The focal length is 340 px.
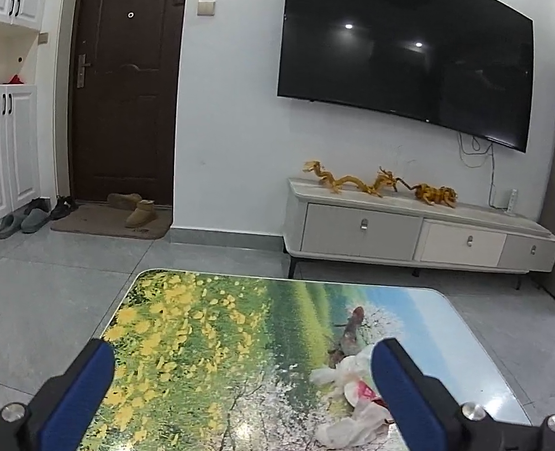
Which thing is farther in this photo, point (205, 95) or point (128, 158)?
point (128, 158)

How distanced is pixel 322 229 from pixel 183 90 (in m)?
0.95

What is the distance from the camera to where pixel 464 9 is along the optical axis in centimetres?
137.8

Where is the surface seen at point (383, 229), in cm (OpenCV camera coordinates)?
(49.4, 1.6, 153.0)

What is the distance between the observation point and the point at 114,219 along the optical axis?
1.98 m

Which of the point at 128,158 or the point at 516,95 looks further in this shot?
the point at 128,158

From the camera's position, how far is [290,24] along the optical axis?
139.1 centimetres

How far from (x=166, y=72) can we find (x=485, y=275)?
2.47 metres

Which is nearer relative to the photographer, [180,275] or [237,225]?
[180,275]

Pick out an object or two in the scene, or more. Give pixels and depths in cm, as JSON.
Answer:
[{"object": "low table", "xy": [194, 371], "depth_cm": 36.8}, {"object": "small brown scrap", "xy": [354, 321], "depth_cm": 44.1}]

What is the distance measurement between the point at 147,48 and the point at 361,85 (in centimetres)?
145.4

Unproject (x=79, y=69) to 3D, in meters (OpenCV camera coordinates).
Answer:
(-1.388, -1.160, 1.966)

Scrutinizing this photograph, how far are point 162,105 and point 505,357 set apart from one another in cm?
242.3

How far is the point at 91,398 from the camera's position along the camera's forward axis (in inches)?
3.08

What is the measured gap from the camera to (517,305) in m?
1.57

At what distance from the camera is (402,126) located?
1656mm

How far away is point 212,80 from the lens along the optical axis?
5.034 feet

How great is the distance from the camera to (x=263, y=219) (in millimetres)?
1790
